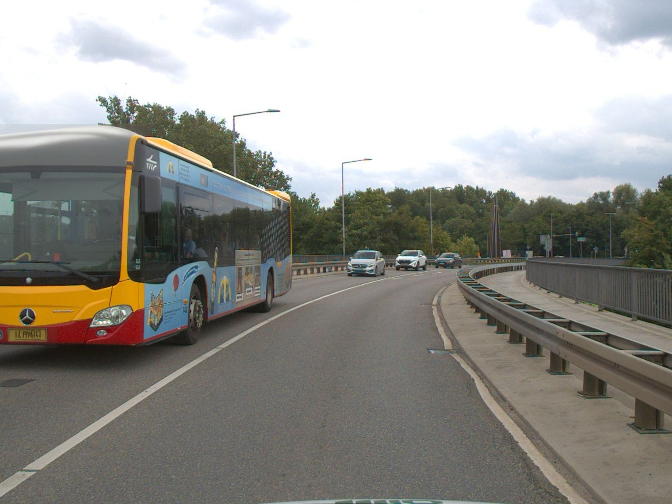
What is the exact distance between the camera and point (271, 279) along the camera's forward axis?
54.5 ft

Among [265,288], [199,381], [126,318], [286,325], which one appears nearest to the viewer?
[199,381]

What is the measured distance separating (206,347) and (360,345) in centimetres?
248

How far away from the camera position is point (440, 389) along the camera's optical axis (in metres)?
7.73

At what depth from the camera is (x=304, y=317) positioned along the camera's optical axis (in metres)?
15.5

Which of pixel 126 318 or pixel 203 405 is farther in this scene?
pixel 126 318

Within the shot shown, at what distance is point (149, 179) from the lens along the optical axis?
907cm

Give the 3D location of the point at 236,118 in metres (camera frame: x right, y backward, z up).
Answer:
(-5.50, -37.66, 7.04)

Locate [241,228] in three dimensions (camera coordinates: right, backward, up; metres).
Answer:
(-2.42, -17.41, 0.58)

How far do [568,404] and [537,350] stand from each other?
2.95 metres

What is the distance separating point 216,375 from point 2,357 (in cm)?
328

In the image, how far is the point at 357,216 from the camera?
79.5 metres

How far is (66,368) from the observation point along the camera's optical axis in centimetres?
849

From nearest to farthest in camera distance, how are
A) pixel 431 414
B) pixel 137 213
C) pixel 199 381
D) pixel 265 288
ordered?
pixel 431 414 < pixel 199 381 < pixel 137 213 < pixel 265 288

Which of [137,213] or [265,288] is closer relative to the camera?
[137,213]

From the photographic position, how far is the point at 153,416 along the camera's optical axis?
19.7 feet

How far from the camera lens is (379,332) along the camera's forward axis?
13158 mm

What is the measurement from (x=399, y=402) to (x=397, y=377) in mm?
1351

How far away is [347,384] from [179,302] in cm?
341

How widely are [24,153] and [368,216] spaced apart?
7098cm

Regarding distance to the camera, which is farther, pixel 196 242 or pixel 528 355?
pixel 196 242

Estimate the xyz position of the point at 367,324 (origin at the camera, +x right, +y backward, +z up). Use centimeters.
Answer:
(68, -1435, -146)

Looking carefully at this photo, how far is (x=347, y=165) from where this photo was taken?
57.7 m
